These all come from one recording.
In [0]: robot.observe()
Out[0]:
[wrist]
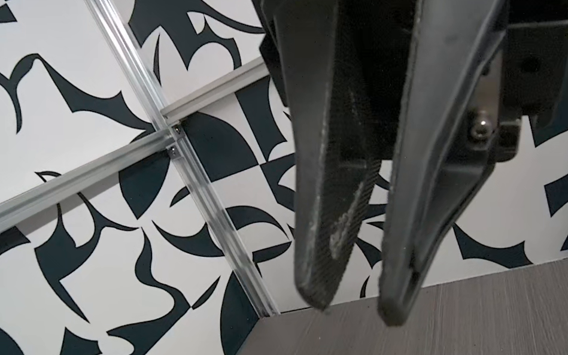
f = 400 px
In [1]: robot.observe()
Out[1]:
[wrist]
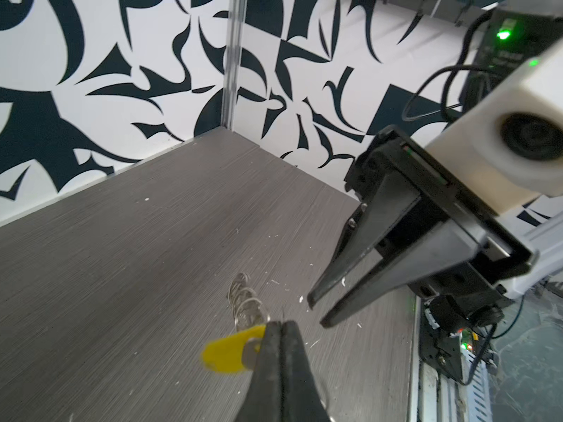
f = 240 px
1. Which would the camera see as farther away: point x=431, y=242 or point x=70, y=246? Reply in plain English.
Of point x=431, y=242 and point x=70, y=246, the camera is farther from point x=70, y=246.
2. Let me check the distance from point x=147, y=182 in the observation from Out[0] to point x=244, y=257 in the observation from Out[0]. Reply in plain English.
As the crow flies, point x=147, y=182 in the observation from Out[0] to point x=244, y=257 in the observation from Out[0] is 25.8 cm.
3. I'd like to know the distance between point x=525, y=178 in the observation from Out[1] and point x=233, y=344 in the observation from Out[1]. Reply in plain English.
Straight-line distance, point x=525, y=178 in the observation from Out[1] to point x=233, y=344 in the observation from Out[1]: 13.7 cm.
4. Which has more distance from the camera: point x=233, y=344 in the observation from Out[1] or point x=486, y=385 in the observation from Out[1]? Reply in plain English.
Comparing point x=486, y=385 in the observation from Out[1] with point x=233, y=344 in the observation from Out[1], the object at greater depth is point x=486, y=385 in the observation from Out[1].
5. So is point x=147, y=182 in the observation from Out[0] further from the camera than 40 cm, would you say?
Yep
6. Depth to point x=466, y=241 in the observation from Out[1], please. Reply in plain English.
The estimated depth of point x=466, y=241 in the observation from Out[1] from the camera is 11.5 cm.
